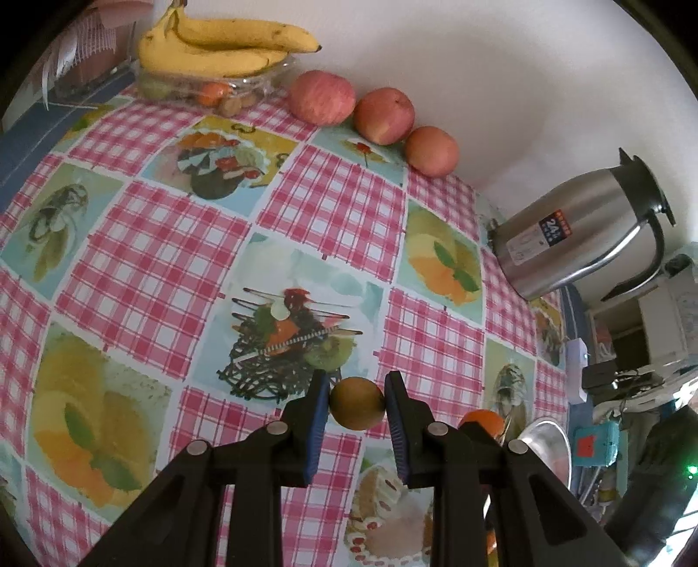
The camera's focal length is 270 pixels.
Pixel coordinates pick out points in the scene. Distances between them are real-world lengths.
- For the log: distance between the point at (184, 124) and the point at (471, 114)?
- About 35 cm.
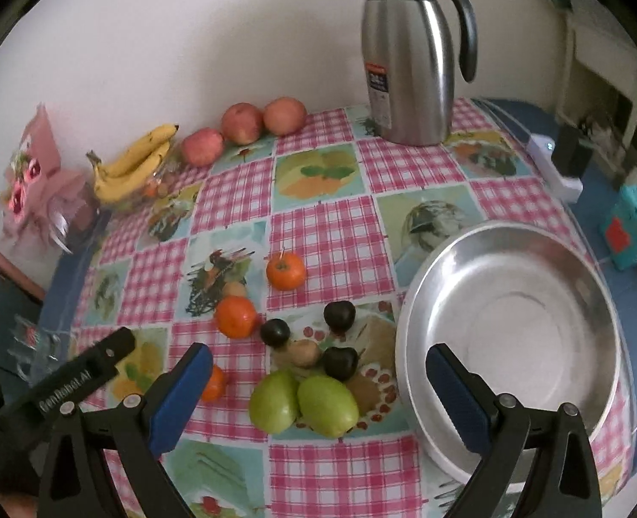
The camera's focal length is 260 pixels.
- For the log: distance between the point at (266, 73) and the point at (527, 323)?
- About 51 cm.
